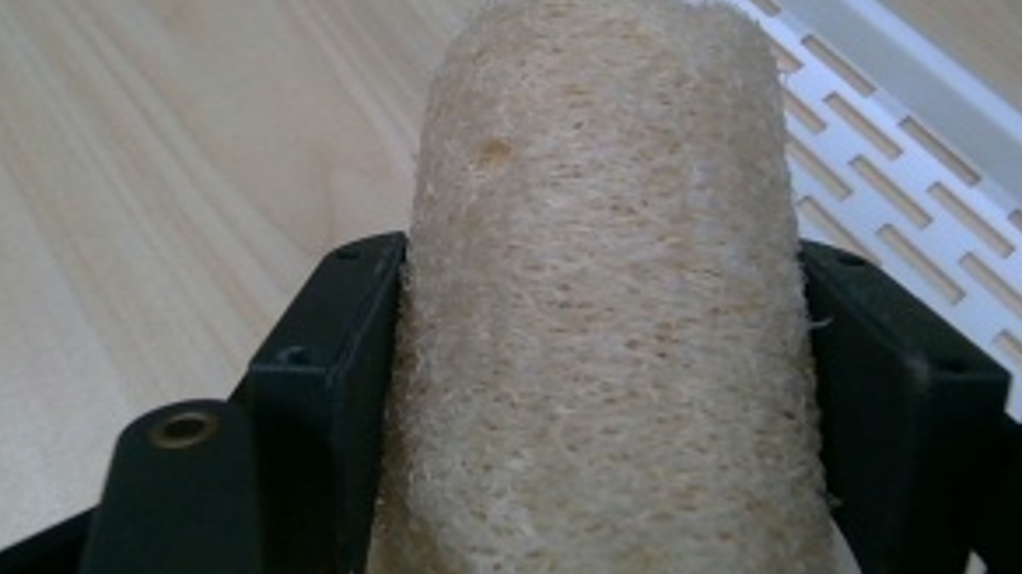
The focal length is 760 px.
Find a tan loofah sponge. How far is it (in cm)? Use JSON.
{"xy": [607, 323], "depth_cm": 7.3}
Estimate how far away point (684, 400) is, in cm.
7.0
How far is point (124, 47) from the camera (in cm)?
19.0
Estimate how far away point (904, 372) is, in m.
0.069
